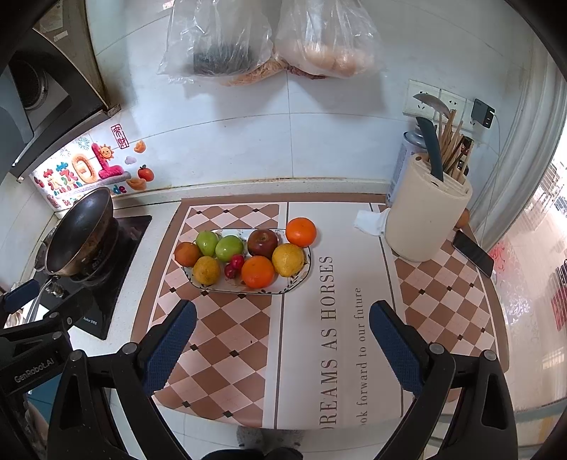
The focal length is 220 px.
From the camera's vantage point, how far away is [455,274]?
1.325 feet

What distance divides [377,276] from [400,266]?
0.066m

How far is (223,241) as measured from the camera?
1.459ft

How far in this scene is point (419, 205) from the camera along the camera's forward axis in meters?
0.345

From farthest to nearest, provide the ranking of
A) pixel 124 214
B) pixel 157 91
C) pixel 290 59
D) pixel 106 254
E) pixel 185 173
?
1. pixel 124 214
2. pixel 185 173
3. pixel 106 254
4. pixel 157 91
5. pixel 290 59

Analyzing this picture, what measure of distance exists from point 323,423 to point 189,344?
0.290 m

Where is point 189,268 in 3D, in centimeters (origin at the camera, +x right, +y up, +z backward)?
(-20.2, -6.3, -44.8)

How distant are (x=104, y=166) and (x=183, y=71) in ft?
1.677

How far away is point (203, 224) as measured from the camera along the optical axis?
558 millimetres

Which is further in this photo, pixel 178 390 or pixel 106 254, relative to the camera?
pixel 106 254

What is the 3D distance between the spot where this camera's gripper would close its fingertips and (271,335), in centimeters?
28.4

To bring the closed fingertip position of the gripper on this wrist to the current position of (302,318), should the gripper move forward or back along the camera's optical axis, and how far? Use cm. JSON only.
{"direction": "forward", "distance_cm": 26.2}

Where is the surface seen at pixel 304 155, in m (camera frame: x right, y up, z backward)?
(0.056, 0.212, -0.515)

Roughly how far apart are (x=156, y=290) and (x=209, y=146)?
1.234 feet

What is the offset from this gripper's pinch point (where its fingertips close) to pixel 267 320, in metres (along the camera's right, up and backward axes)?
(-0.027, -0.115, -0.265)

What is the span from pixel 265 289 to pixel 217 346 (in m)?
0.146

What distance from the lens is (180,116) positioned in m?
0.422

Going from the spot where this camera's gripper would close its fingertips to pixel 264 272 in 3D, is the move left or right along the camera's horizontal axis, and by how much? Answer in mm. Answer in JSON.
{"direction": "left", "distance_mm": 33}

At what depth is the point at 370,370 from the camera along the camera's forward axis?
316 mm

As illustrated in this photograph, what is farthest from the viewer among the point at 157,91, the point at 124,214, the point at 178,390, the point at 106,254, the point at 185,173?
the point at 124,214

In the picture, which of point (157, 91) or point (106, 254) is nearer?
point (157, 91)

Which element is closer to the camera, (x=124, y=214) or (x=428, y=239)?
(x=428, y=239)

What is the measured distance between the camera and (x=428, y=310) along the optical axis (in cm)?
36.5

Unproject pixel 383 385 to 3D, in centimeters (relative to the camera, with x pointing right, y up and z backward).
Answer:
(18.1, -25.8, -29.4)

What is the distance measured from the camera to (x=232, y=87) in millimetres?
373

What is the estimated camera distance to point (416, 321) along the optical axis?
0.357 m

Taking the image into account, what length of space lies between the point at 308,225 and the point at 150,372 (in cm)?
39.3
